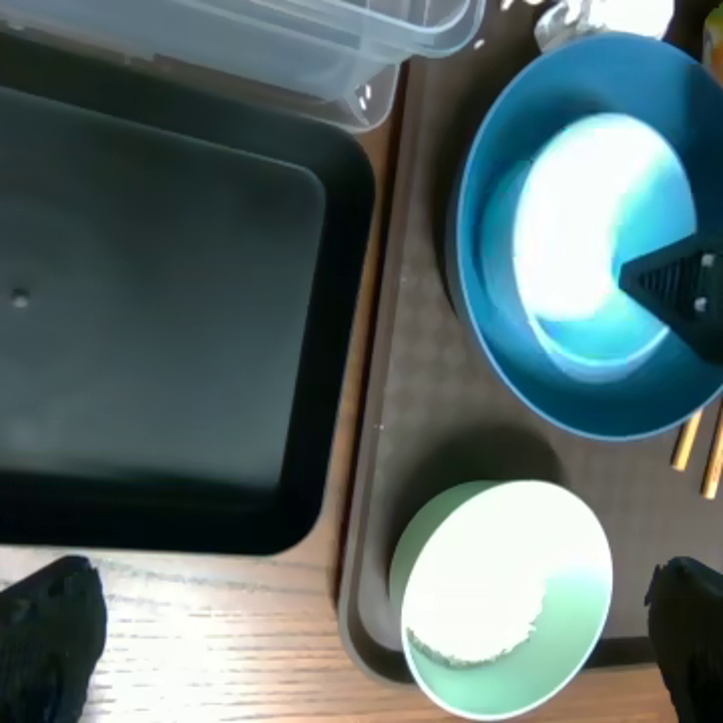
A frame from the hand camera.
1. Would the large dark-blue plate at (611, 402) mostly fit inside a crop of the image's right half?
Yes.
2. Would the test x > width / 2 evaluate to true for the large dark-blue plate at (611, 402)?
Yes.
